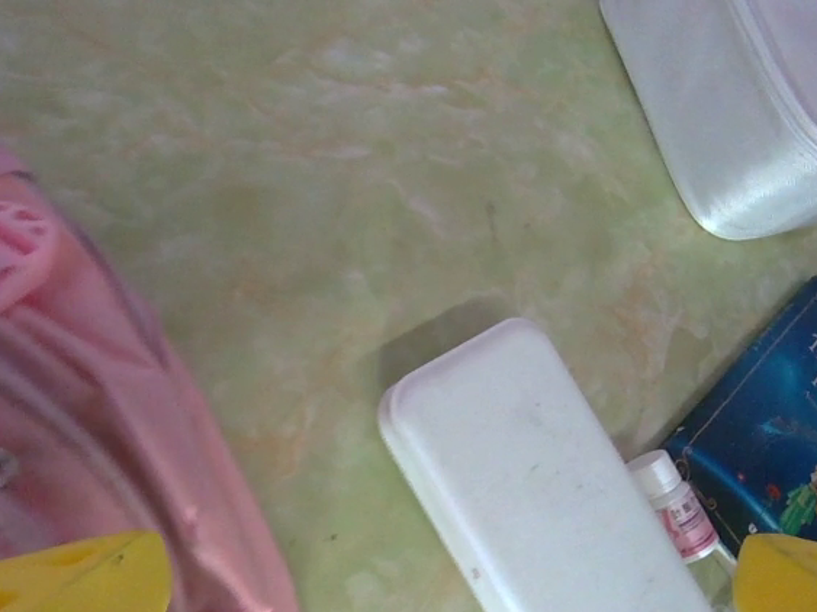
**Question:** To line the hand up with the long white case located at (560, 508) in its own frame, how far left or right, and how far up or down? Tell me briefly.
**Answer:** You'd move 0.047 m to the right and 0.109 m down.

